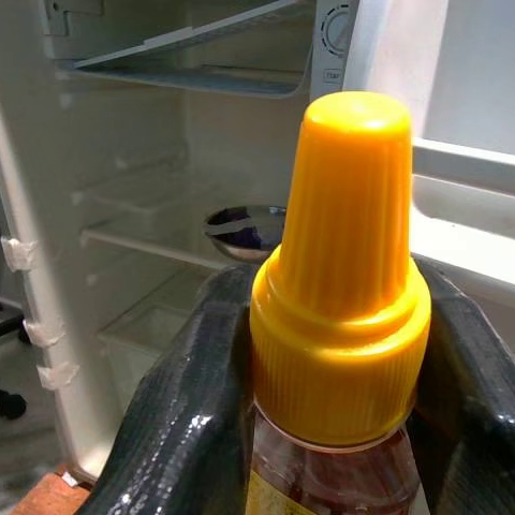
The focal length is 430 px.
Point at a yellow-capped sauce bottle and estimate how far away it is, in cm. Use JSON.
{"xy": [339, 311], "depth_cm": 6.0}
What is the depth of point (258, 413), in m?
0.073
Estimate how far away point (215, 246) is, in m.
0.548
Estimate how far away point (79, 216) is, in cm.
60.5
